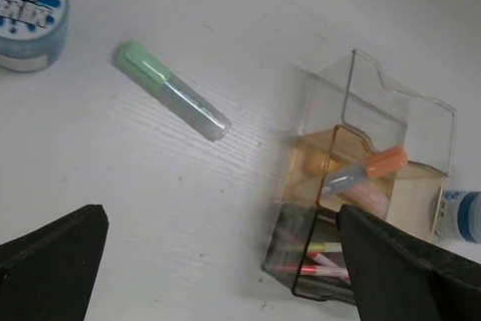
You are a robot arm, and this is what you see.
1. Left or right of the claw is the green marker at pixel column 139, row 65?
Left, I think.
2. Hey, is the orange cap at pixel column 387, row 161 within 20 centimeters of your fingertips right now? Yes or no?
no
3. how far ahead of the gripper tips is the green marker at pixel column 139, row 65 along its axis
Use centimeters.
Around 19.3 centimeters forward.
